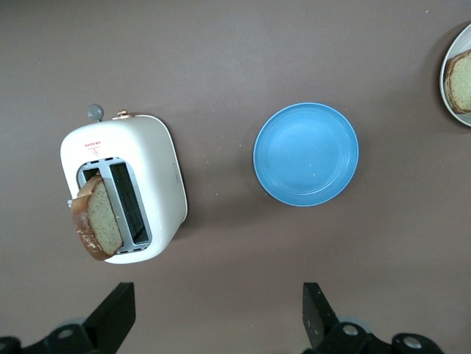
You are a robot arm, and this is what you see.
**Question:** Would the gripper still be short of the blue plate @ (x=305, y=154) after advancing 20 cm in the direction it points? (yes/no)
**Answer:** yes

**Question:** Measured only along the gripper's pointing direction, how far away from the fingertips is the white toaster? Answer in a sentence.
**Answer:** The axial distance from the jaws to the white toaster is 29.4 cm.

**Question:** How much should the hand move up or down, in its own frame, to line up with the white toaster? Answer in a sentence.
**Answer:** In the gripper frame, the white toaster's up/down displacement from the approach line is 6.3 cm up.

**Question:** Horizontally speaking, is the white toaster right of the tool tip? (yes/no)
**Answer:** no

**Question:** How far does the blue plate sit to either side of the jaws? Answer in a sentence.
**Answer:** Laterally, the blue plate lies away from the gripper tips by 14.1 cm right.

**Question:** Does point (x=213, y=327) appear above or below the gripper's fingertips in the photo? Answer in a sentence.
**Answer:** In the photo, point (x=213, y=327) is below the gripper's fingertips.

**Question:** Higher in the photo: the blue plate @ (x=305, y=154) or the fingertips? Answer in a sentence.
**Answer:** The blue plate @ (x=305, y=154) is higher in the photo.

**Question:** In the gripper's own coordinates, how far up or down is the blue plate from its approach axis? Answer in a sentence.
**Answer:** To line the gripper up with the blue plate in its own frame, it must move 7.7 cm up.

